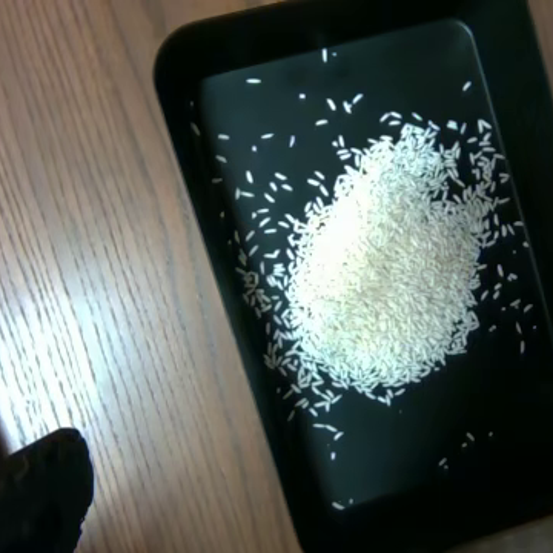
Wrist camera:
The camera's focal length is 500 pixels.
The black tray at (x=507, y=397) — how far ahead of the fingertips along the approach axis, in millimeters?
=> The black tray at (x=507, y=397): 160 mm.
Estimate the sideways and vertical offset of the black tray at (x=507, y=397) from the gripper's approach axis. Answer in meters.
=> You'd move 0.109 m right and 0.119 m down.
